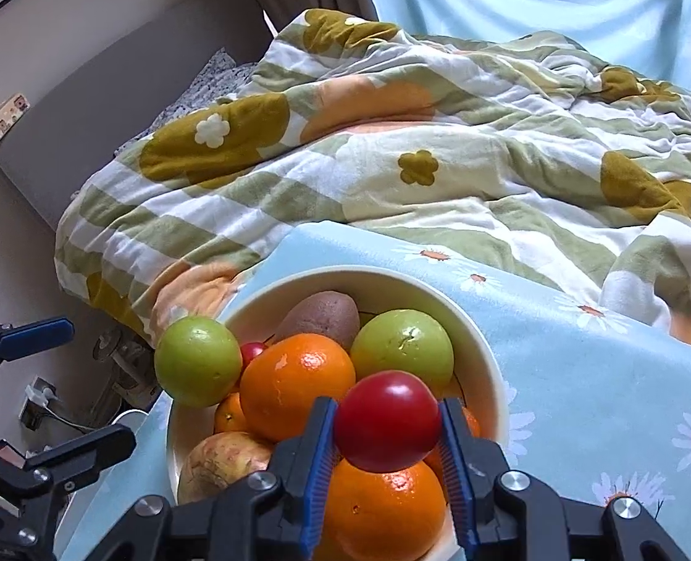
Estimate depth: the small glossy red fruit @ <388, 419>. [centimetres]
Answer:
10.3 cm.
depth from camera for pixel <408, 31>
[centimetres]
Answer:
126.0 cm.
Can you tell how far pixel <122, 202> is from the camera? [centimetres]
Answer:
72.0 cm.
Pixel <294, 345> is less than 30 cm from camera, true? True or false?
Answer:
True.
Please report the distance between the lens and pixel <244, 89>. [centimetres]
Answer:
85.9 cm.
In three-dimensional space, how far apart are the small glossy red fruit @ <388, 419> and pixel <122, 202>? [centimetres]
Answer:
82.6 cm.
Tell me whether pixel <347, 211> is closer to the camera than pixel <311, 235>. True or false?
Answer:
False.
